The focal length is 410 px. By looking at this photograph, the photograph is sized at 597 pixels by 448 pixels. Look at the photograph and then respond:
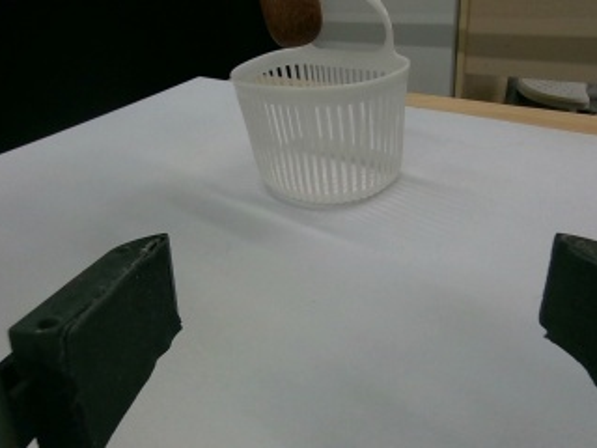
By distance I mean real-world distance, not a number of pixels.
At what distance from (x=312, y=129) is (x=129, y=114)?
1.313 feet

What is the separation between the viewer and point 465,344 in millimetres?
199

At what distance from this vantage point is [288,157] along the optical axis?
30.4cm

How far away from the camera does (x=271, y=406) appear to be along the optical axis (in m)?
0.19

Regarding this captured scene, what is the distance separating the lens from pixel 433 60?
142.6 centimetres

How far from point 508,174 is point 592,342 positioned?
272 millimetres

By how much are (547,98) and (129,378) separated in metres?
2.01

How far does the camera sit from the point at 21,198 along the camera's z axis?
0.41m

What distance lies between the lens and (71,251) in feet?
1.06

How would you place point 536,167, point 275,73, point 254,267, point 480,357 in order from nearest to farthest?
point 480,357 → point 254,267 → point 536,167 → point 275,73

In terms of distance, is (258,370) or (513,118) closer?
(258,370)

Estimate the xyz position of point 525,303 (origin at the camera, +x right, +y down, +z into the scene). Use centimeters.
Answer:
(12.4, 4.3, 21.4)

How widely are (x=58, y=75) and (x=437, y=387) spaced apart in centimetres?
111.7

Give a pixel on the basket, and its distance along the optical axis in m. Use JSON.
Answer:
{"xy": [323, 131], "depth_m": 0.275}

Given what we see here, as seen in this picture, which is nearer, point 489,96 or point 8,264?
point 8,264

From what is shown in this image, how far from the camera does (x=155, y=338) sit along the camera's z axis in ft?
0.27

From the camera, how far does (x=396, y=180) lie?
0.34m

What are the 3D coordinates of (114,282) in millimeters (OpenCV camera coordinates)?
(-31, 10, 71)
